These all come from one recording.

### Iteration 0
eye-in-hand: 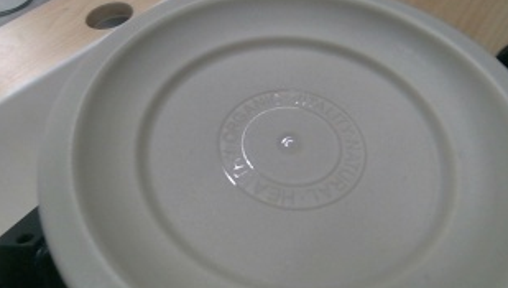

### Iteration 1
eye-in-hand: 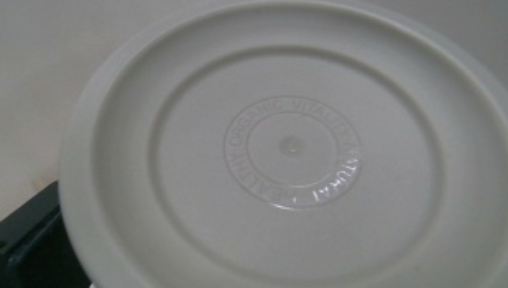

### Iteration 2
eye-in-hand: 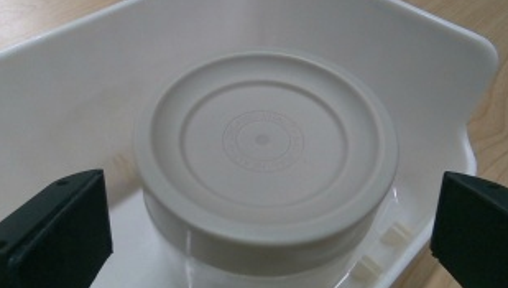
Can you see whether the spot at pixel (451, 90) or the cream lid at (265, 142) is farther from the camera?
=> The spot at pixel (451, 90).
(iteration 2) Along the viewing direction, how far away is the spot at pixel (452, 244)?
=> 8.7 centimetres.
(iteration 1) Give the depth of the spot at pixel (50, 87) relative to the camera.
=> 11.7 centimetres.
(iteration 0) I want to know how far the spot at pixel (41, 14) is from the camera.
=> 37.4 centimetres.
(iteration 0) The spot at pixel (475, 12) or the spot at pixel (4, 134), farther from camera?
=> The spot at pixel (475, 12).
